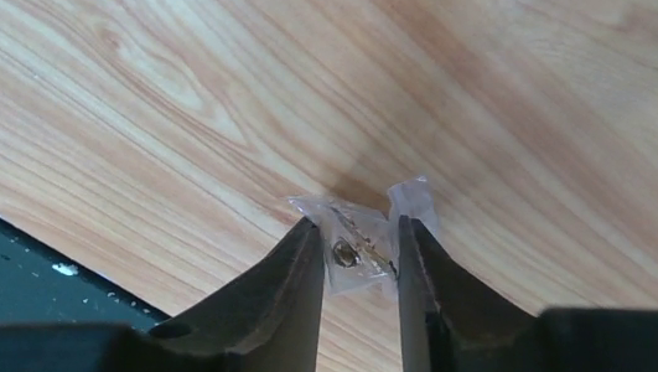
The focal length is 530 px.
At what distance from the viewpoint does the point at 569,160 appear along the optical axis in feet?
0.46

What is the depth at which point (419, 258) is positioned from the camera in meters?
0.11

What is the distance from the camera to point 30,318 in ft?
0.62

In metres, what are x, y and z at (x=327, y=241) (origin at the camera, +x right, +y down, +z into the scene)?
(0.000, 0.016, 0.156)

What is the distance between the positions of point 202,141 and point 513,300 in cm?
10.7

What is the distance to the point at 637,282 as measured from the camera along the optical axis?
15.9cm

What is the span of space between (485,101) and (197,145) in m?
0.08

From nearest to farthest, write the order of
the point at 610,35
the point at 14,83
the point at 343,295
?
the point at 610,35, the point at 14,83, the point at 343,295

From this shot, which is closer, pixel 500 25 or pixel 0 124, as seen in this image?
pixel 500 25

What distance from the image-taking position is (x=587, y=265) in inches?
6.19

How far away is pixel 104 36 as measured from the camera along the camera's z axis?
0.447 ft

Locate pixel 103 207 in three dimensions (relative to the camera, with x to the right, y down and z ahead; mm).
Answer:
(-68, 6, 164)

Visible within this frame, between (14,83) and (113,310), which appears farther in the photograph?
(113,310)

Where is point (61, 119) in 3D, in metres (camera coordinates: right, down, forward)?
(-0.074, -0.018, 0.150)

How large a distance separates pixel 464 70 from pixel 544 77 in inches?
0.80

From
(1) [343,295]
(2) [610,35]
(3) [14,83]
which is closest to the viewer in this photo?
(2) [610,35]

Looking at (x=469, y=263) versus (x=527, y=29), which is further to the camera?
(x=469, y=263)

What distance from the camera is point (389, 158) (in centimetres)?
14.6

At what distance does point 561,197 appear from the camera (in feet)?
0.48

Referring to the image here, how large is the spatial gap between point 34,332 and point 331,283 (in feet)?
0.44

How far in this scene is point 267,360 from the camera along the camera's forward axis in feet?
0.23

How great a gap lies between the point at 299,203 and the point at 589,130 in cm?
8.2

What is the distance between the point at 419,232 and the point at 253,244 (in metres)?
0.06
